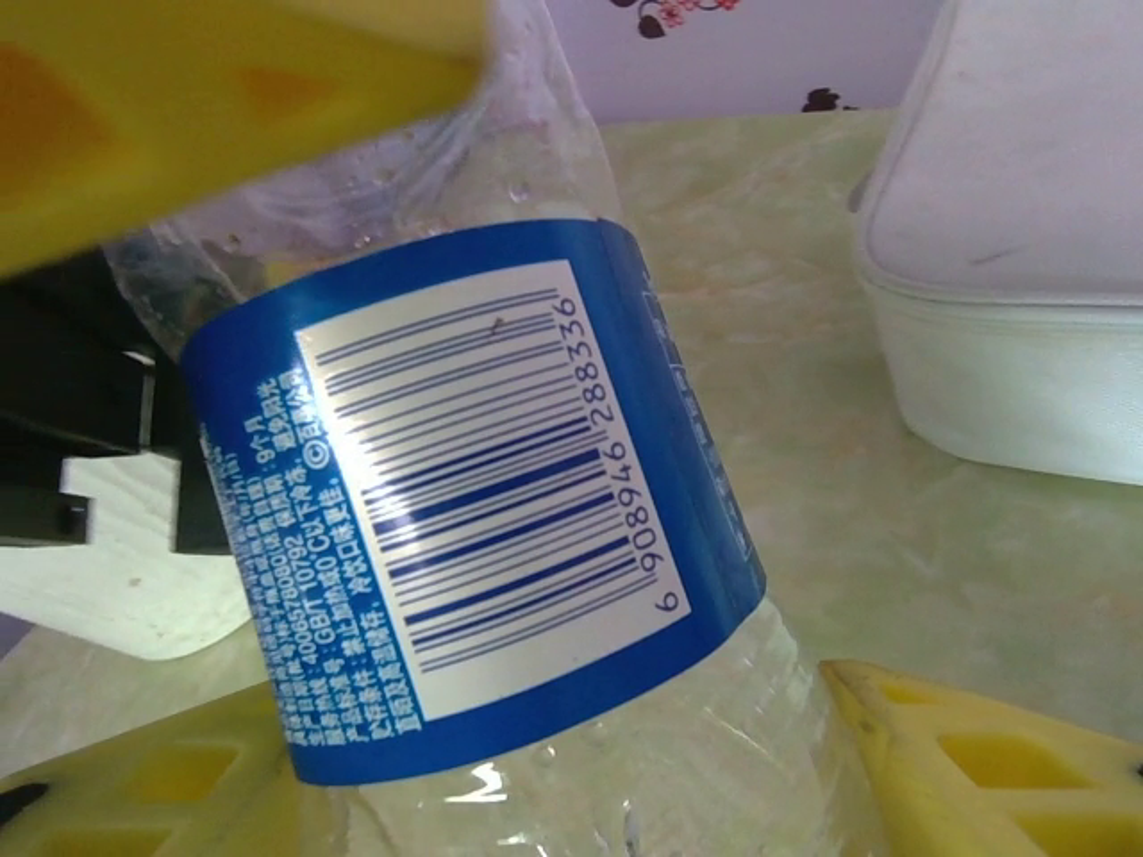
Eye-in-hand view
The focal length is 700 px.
Please report the distance between the lens and the blue-and-white label. 5.9 cm
Jaw opening for the blue-and-white label? 4.8 cm
